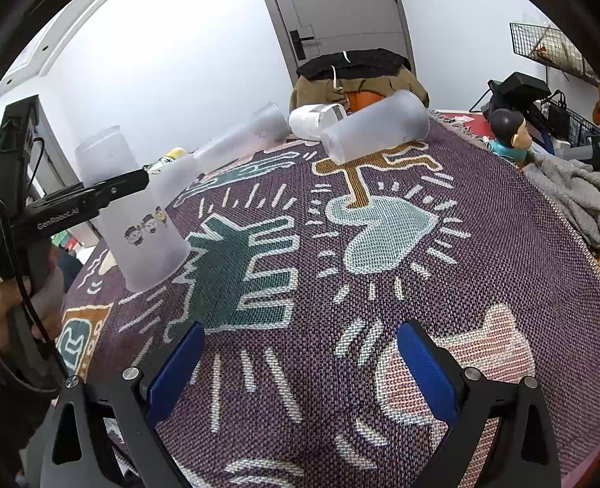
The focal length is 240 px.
Does the point at (188, 250) lie farther from the camera than the rug at (375, 260)?
[a] No [b] Yes
[b]
Does the point at (160, 207) lie farther from the camera than the point at (155, 358)?
[a] Yes [b] No
[a]
Does the point at (271, 293) lie farther from the camera than the point at (333, 334)?
[a] Yes [b] No
[a]
how far away is the point at (453, 223) from the camera in this shot
[a] 7.7 inches [b] 23.1 inches [c] 4.4 inches [d] 13.3 inches
[a]
